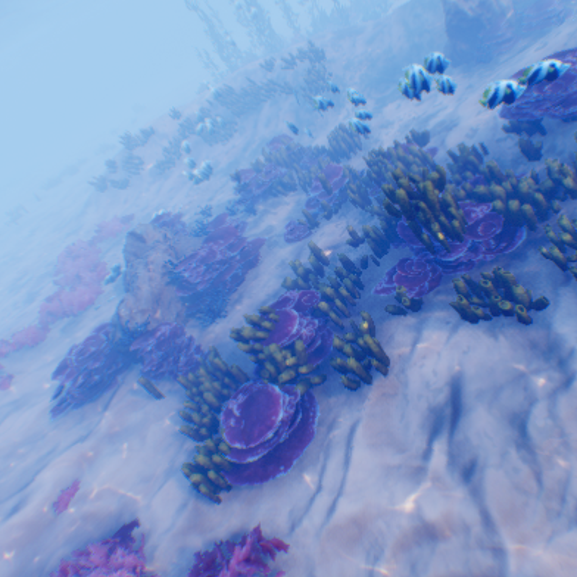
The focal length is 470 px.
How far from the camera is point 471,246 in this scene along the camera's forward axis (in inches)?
289

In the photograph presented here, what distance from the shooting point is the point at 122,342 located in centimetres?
1069

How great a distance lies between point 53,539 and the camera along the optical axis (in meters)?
8.62

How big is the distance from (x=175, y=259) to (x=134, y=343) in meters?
2.85

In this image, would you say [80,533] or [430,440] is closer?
[430,440]

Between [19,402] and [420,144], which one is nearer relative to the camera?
[420,144]

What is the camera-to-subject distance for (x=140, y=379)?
32.3ft

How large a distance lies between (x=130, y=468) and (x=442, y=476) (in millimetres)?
5753

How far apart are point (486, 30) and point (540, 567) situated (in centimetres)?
1459

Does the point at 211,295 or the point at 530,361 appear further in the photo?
the point at 211,295

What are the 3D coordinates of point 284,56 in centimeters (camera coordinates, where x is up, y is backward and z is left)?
(1053, -2085, 8)

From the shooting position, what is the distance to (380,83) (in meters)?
17.0

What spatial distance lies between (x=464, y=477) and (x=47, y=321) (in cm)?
1462

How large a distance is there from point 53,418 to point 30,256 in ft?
56.2

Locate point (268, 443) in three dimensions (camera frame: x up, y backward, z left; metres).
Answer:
(-2.27, -7.24, 0.24)

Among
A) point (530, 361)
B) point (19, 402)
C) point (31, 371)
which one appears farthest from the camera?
point (31, 371)

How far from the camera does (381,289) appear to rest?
7.96 metres

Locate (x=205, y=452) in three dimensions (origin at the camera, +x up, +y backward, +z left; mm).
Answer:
(-2444, -7529, 1187)

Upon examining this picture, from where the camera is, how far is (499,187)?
7126mm

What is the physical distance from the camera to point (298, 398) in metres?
7.69

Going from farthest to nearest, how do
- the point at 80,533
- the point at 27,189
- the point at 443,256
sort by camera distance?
the point at 27,189 → the point at 80,533 → the point at 443,256

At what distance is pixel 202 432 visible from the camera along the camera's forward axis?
848 cm

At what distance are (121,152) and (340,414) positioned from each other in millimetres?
21237
